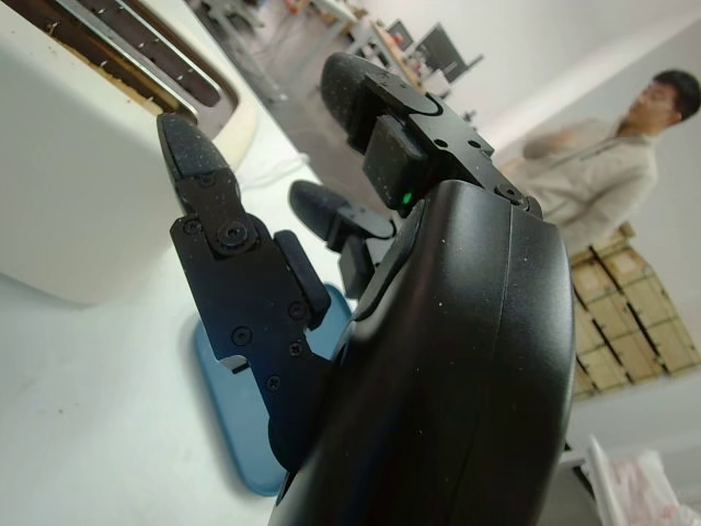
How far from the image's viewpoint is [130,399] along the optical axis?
224 mm

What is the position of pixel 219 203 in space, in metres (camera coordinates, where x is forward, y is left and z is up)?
(0.082, 0.030, 0.014)

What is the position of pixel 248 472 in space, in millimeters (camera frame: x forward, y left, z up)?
(252, 71, -164)

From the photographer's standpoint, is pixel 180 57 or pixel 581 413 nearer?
pixel 180 57

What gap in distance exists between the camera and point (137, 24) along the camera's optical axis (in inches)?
7.40

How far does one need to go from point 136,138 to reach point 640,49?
3.879 meters

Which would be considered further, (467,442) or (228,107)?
(228,107)

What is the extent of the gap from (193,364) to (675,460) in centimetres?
473.4

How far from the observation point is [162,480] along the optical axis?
21.4cm

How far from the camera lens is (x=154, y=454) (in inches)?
8.60

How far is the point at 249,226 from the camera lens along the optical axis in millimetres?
80

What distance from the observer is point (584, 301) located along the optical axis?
309.2cm

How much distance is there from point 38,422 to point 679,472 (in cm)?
490.7

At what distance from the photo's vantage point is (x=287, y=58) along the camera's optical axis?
9.820 feet

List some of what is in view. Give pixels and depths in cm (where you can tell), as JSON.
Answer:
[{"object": "toaster", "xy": [77, 166], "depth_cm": 14.9}, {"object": "person", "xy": [598, 181]}]

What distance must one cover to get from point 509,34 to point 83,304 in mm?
3973

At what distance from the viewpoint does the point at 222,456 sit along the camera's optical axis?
0.250 meters

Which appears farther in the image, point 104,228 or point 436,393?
point 104,228
